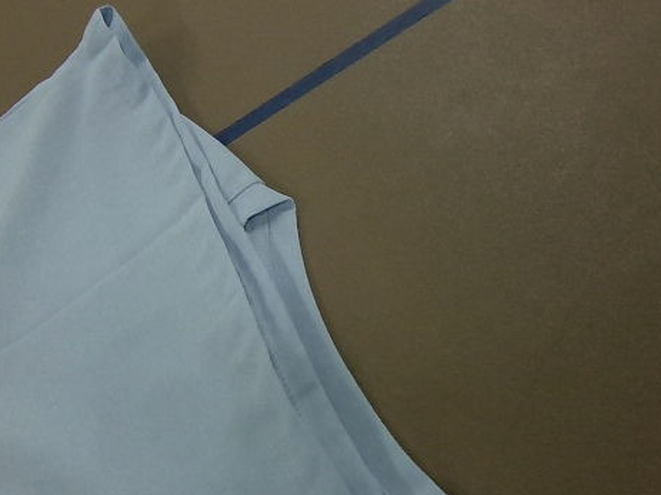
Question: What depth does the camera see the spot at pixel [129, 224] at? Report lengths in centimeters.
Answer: 33.9 centimetres

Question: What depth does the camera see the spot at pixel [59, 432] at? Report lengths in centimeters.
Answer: 30.3 centimetres

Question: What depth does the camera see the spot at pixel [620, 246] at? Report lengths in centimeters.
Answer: 24.0 centimetres

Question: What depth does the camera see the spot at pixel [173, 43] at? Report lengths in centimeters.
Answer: 38.2 centimetres

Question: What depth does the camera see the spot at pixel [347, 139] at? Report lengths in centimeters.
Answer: 30.6 centimetres

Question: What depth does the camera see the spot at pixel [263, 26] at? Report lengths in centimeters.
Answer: 35.8 centimetres

